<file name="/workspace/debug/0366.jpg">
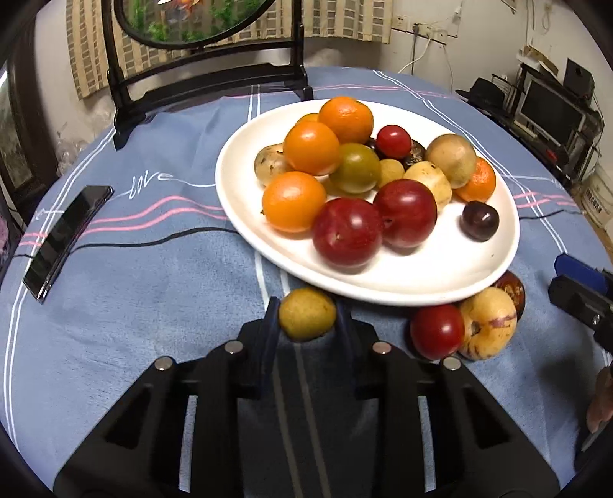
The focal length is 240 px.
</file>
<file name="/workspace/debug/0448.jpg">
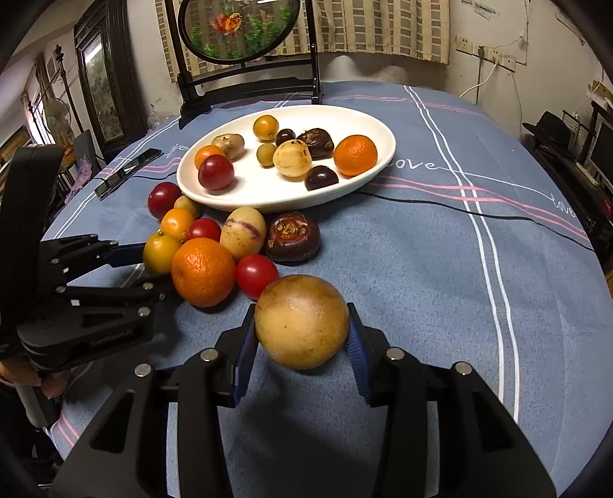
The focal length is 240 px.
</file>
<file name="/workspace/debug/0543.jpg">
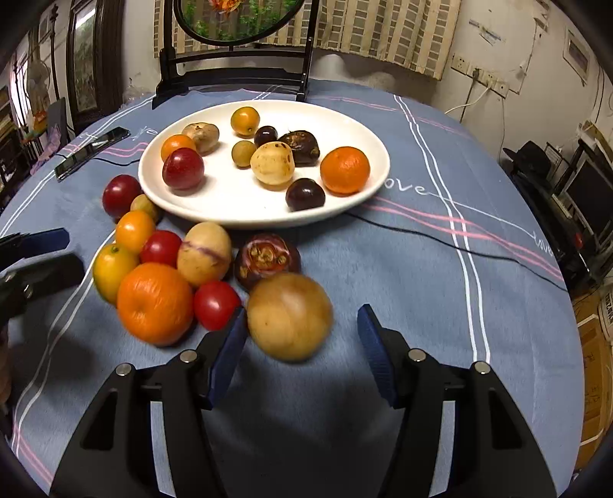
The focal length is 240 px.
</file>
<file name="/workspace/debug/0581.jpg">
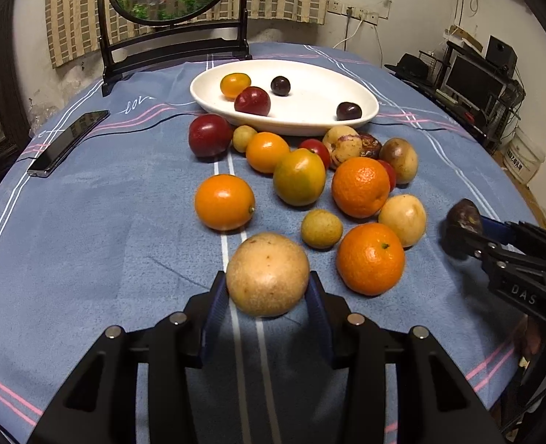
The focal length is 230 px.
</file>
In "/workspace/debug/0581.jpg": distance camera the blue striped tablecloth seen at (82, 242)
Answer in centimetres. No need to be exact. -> Approximately 13 cm.
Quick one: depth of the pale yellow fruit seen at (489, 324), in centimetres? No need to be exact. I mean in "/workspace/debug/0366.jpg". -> 9 cm from the camera.
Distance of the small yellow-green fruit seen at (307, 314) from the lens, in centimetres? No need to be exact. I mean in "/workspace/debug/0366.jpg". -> Roughly 11 cm.
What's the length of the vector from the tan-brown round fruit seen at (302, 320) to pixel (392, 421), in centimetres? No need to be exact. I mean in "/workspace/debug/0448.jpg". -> The distance is about 5 cm.
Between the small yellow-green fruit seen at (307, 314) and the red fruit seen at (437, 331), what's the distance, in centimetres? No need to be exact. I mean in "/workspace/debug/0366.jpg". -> Estimated: 6 cm.
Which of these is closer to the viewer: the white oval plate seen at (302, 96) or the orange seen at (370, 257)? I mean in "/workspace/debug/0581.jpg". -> That would be the orange.
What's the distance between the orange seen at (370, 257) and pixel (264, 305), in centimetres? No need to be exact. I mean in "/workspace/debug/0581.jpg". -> I'd say 6 cm.
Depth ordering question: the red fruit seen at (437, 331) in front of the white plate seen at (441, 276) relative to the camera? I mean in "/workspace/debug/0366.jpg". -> Yes.
